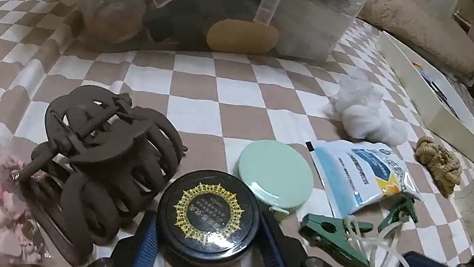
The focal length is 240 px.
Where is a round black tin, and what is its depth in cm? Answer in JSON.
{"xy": [208, 211], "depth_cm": 11.0}
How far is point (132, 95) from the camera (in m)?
0.176
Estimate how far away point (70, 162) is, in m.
0.083
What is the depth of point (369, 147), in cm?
17.1
